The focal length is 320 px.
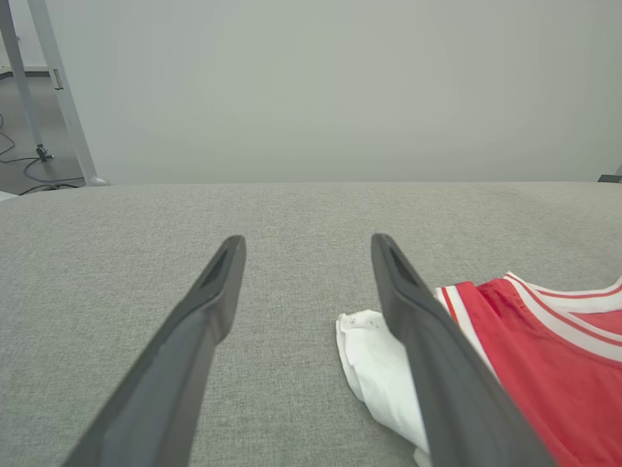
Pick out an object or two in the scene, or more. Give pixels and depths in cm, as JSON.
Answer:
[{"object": "garment", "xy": [563, 375], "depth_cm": 20.4}]

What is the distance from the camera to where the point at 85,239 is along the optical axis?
0.914 feet

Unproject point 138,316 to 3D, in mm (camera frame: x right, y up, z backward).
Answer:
(-121, -58, -217)

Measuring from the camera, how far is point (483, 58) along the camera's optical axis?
0.536m

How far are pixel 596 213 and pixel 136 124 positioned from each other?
72.1cm

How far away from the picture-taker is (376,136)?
60.1cm

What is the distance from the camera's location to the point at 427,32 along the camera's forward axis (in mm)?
505

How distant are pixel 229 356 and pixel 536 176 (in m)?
0.763

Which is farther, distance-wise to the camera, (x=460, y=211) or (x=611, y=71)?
(x=611, y=71)

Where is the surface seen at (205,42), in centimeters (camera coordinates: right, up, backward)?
(-16.7, 30.4, -48.1)

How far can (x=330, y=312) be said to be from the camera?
0.769 feet

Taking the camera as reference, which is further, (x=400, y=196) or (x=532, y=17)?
(x=532, y=17)

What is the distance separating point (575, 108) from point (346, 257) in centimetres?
64.0

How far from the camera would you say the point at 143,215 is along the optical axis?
0.317 meters

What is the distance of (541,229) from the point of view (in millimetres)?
360

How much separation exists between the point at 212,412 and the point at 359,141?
0.531 meters

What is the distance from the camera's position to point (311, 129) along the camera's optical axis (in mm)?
581

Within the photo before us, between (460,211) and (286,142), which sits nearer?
(460,211)
